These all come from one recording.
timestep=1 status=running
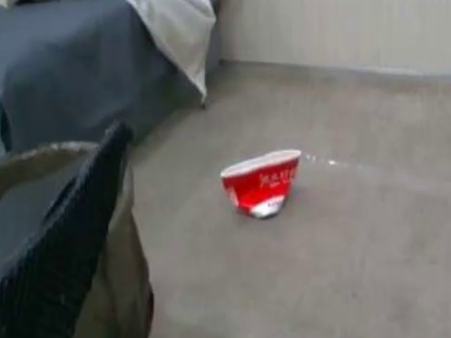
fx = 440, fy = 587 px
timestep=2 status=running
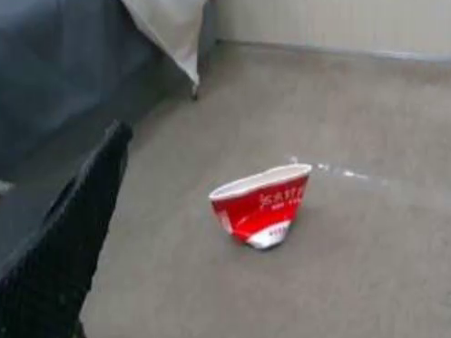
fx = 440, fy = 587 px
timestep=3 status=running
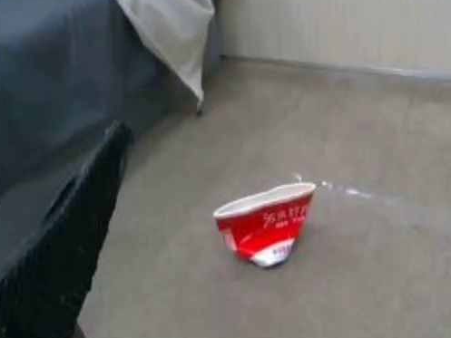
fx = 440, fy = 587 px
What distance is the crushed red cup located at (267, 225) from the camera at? 69.0 cm
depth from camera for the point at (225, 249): 73.6 cm
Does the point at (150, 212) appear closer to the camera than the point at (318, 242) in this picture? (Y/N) N
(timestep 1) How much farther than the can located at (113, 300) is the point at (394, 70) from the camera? 75.5 cm
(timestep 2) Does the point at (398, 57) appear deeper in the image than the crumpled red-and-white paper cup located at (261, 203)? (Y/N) Y
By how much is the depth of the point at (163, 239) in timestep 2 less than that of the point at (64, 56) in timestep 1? 17.5 cm
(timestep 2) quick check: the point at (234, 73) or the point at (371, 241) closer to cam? The point at (371, 241)
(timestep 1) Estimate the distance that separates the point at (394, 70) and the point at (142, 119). 71.4 cm
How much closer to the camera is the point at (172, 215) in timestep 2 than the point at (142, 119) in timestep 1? 36.7 cm
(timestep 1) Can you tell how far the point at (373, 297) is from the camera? 66.5 cm
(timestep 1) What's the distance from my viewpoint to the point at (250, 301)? 70.9 cm
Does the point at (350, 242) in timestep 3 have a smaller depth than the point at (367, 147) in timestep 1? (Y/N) Y
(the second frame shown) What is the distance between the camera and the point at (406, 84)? 97.1 cm
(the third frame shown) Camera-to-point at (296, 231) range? 69.5 cm
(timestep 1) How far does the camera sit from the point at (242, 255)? 79.5 cm
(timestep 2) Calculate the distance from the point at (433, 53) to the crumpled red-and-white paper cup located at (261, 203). 61.8 cm
